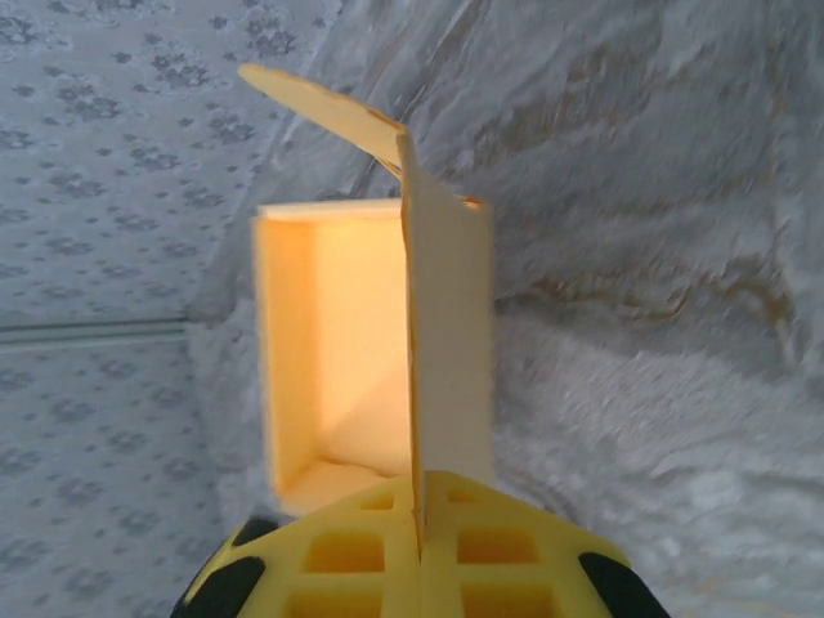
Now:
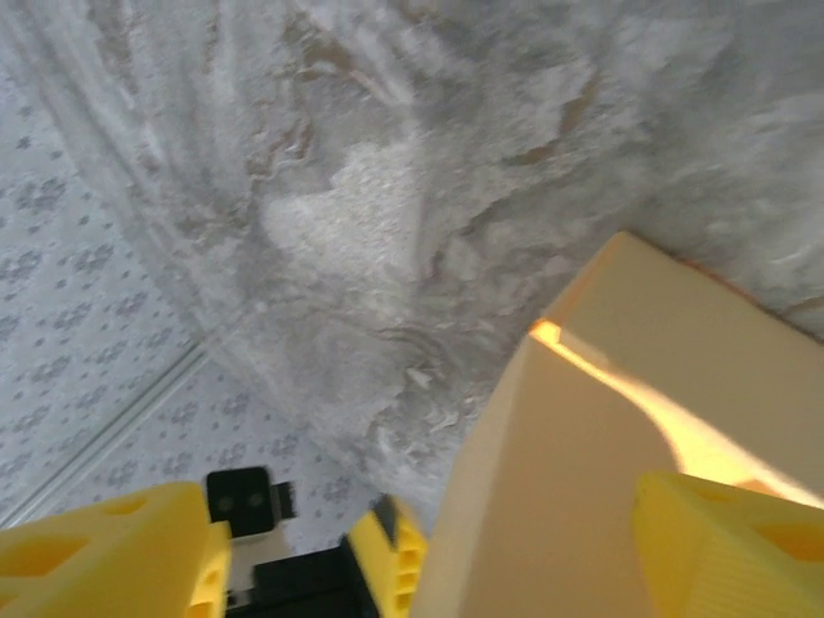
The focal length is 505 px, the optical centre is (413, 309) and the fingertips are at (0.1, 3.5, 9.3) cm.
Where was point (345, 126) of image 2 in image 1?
[715, 338]
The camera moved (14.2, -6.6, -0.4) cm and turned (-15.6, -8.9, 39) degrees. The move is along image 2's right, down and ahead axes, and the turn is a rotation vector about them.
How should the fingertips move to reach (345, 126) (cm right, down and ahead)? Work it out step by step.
In image 1: (715, 338)
Lens distortion: small
With the camera's turn undone = (715, 338) rotated by (15.6, 8.9, -39) degrees = (748, -65)
Shift in x = 748 − 345 = 403 px
Pixels from centre = 748 − 413 = 335 px
Depth = (focal length × move right − pixels from centre × move ahead) / shift = (505 × 14.2 − 335 × (-0.4)) / 403 = (7171 − (-134)) / 403 = 7305 / 403 = 18.1 cm
Right of the camera = (x − centre x) × depth / focal length = (345 − 413) × 18.1 / 505 = -2.4 cm
Down from the camera = (y − centre y) × depth / focal length = (126 − 309) × 18.1 / 505 = -6.6 cm
Offset = (right, down, depth) − fingertips = (-2.4, -6.6, 18.1) − (0.1, 3.5, 9.3) = (-2.5, -10.1, 8.8) cm
Between the fingers? no
